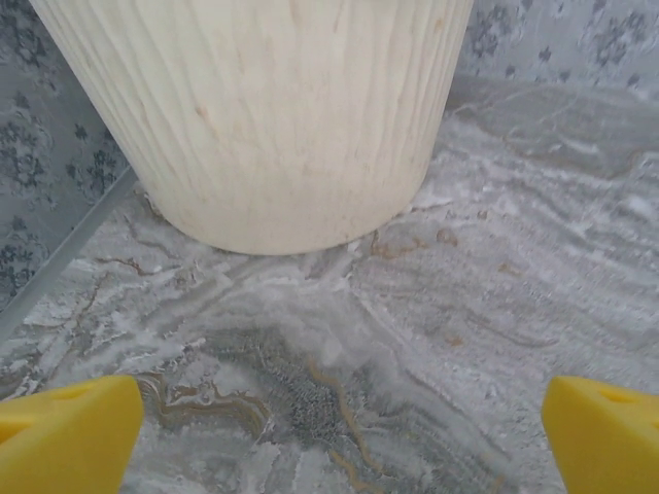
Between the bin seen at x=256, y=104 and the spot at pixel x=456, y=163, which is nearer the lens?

Going with the bin seen at x=256, y=104.

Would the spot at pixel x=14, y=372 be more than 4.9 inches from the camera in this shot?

Yep

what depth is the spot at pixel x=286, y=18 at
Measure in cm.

Approximately 14.3 centimeters.

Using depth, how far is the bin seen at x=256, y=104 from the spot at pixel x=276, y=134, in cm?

It comes to 1.7 centimeters.

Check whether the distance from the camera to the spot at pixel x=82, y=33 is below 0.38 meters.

Yep

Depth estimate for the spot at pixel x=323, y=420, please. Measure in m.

I'd say 0.192 meters.

